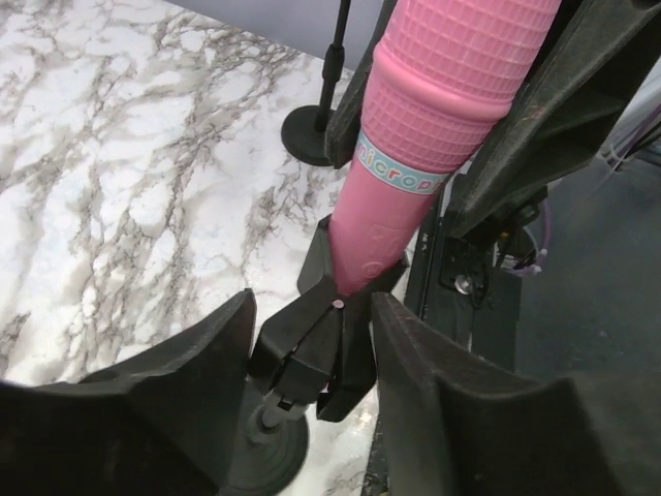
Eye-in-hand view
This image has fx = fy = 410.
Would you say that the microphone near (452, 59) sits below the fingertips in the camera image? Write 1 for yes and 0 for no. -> 0
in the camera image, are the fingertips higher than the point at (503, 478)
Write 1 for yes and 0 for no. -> 1
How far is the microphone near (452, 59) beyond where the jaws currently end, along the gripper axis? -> 2.4 centimeters
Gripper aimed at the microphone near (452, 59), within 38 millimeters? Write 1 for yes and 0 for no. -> 0
